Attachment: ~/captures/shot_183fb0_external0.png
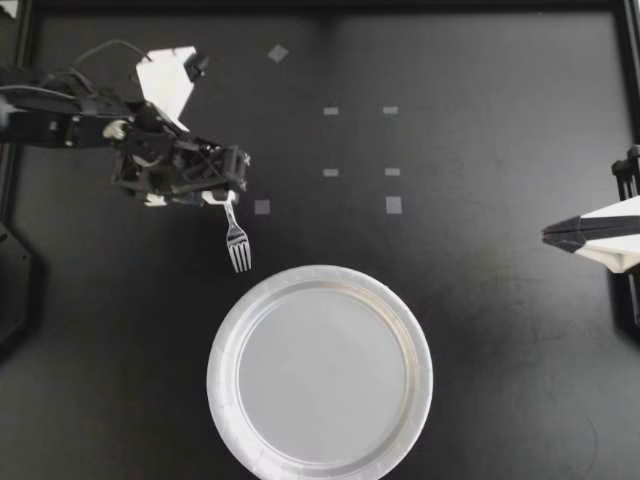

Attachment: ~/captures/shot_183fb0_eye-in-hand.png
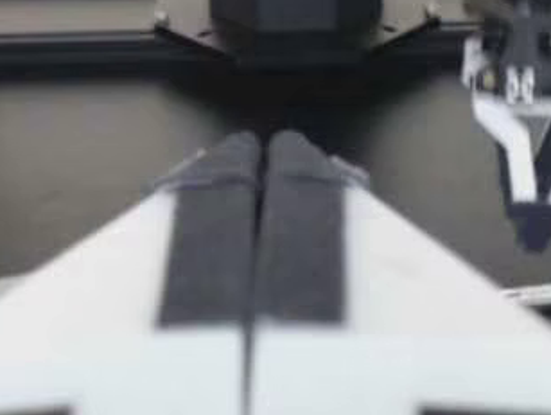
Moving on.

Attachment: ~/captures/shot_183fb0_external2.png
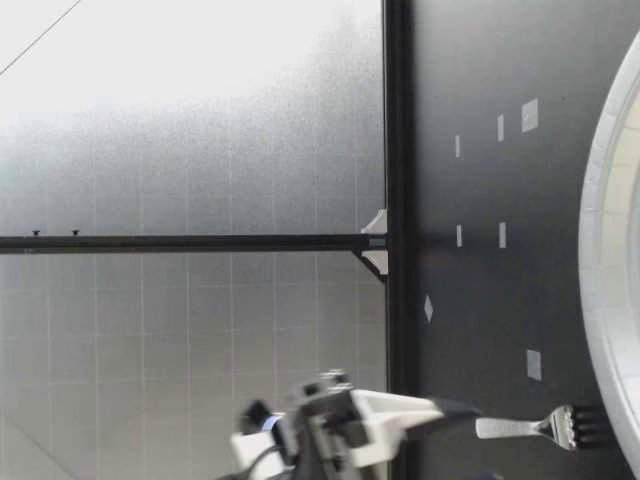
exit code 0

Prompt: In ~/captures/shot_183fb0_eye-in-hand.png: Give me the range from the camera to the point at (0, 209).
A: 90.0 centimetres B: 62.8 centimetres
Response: B

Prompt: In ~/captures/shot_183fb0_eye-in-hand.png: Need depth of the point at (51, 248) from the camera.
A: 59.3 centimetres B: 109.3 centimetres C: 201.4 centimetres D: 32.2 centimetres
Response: A

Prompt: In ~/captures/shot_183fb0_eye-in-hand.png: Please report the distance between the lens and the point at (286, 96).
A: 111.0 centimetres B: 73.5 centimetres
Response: B

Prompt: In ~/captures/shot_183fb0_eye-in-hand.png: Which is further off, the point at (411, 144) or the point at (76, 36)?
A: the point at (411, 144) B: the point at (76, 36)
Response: B

